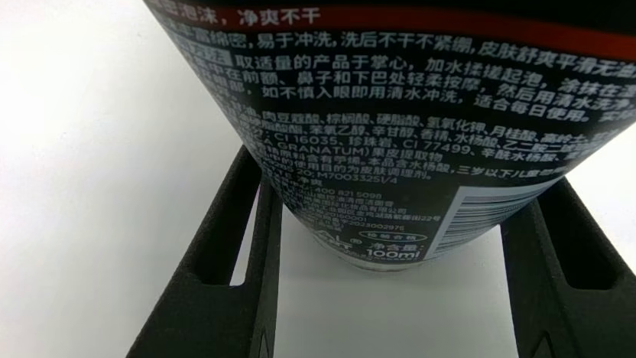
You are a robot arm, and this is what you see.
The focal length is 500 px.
**Camera-wise, the spot at (x=309, y=343) or the spot at (x=471, y=199), which is closer?**
the spot at (x=471, y=199)

**Camera-wise, the spot at (x=7, y=99) or the spot at (x=363, y=302), which is closer?**
the spot at (x=363, y=302)

**What depth would a depth sensor at the camera report for the spot at (x=23, y=152)? Round it.**
17 centimetres

**what depth is the spot at (x=17, y=317) at
Round it.**
15 centimetres

**what is distance of the spot at (x=324, y=333) to the camera
Round it.**
14 centimetres

